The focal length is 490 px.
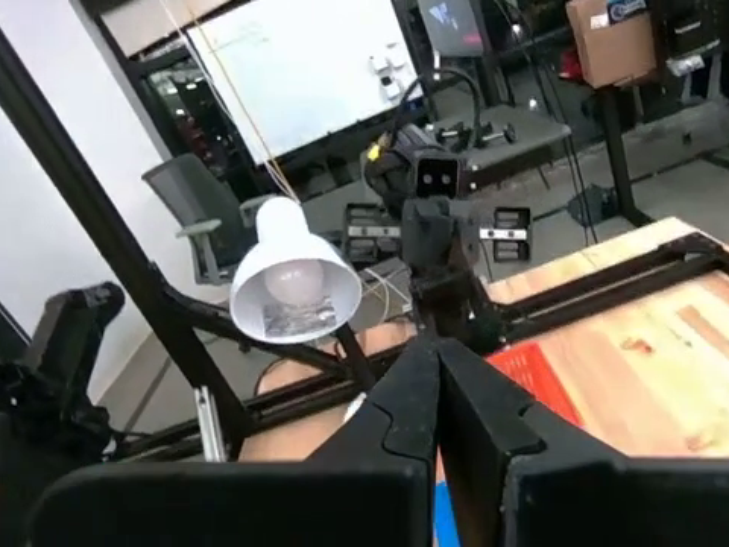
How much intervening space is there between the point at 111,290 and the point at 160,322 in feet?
1.050

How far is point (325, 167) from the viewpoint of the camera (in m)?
3.228

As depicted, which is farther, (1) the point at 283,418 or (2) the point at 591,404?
(1) the point at 283,418

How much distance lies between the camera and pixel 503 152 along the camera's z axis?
1017 mm

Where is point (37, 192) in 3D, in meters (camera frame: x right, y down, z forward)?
(-1.732, -0.431, 2.699)

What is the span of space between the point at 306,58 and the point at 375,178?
2.725m

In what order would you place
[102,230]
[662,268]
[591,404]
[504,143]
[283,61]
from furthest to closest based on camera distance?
[283,61]
[504,143]
[662,268]
[102,230]
[591,404]

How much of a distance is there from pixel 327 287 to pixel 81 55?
3307mm

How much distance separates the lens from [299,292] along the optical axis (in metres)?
0.513

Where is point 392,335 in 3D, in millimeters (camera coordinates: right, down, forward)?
(49, 104, 831)

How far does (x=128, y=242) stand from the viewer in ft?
2.072

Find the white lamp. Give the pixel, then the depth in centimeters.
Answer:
[290,281], 50.0 centimeters

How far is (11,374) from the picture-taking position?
0.693 metres

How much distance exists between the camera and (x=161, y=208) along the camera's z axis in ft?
10.766

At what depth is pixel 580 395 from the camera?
0.555 m

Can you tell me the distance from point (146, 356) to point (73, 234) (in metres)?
0.969

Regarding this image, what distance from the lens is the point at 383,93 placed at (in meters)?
3.024

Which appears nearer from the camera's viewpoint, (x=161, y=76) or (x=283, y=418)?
(x=283, y=418)
